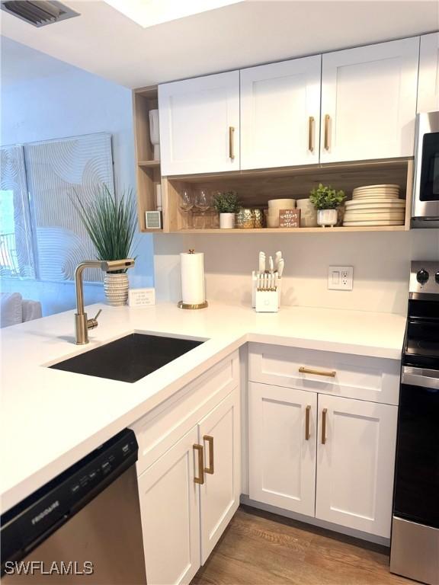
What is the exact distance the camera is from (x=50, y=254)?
3469 mm

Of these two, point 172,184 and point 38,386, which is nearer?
point 38,386

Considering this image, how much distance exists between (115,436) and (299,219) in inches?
50.7

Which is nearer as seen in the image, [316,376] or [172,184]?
[316,376]

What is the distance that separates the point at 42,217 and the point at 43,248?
10.5 inches

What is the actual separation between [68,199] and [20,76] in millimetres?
1002

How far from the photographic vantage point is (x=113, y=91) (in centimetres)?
295

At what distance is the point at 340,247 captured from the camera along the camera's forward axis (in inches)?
80.4

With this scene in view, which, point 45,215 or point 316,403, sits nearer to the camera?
point 316,403

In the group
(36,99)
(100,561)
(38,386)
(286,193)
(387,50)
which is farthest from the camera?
(36,99)

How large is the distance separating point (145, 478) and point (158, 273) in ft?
4.75

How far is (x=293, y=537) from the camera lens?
70.3 inches

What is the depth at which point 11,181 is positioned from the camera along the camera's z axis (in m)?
3.61

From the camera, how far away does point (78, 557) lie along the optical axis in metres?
0.91

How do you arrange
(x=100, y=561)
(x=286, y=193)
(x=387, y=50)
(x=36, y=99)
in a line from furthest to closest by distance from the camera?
(x=36, y=99) > (x=286, y=193) > (x=387, y=50) > (x=100, y=561)

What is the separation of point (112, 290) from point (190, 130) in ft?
3.07

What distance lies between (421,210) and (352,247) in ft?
1.61

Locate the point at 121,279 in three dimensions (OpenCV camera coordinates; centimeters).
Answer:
(-55, -7, 226)

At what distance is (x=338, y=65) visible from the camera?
166cm

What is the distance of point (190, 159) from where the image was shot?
2000 mm

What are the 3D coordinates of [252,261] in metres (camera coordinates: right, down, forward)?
(0.19, -0.17, 2.27)

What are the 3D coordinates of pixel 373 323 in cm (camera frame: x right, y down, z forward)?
(69, 14, 181)

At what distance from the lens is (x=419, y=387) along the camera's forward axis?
138cm
